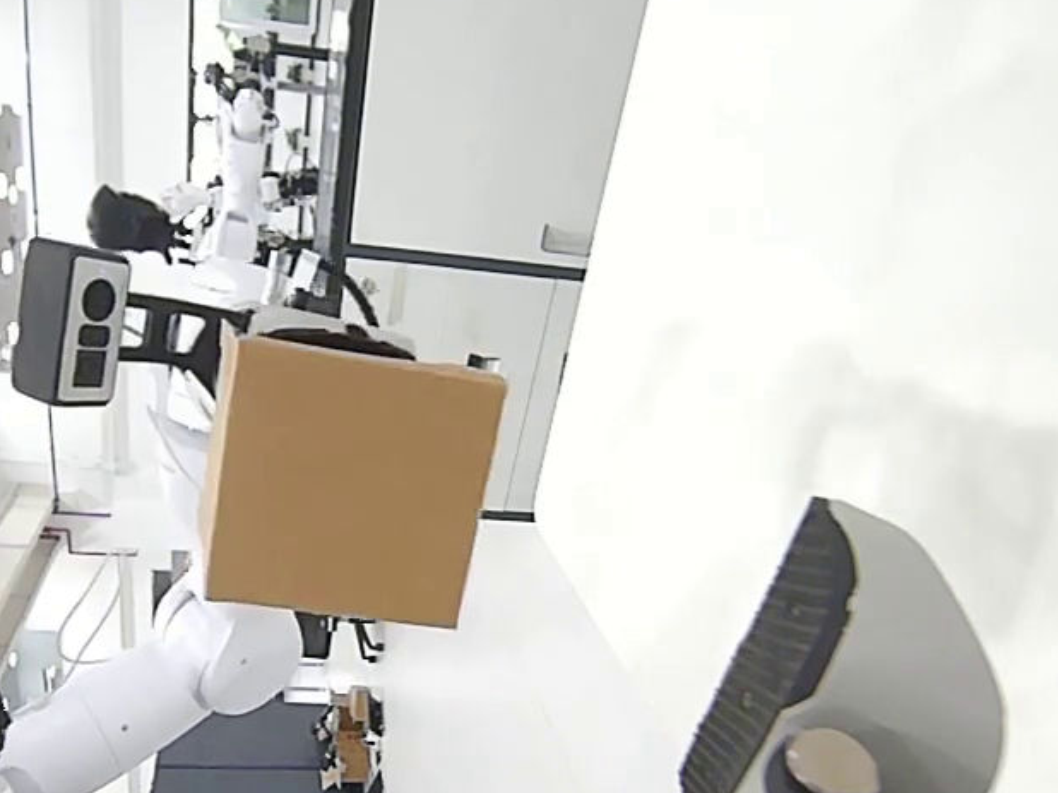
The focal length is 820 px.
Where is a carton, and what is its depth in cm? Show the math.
Position in the image: (350, 483)
Edge pixels: (209, 447), (484, 504)
Apparent span = sqrt((484 - 209)^2 + (504 - 447)^2) = 281 px
Real span ≈ 8.6 cm
Depth = focal length * real span / apparent span = 820 * 8.6 / 281 = 25.1 cm
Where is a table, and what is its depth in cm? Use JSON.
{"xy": [1052, 173], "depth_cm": 31.6}
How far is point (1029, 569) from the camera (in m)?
0.32
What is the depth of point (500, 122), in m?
0.95
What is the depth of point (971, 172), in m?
0.36
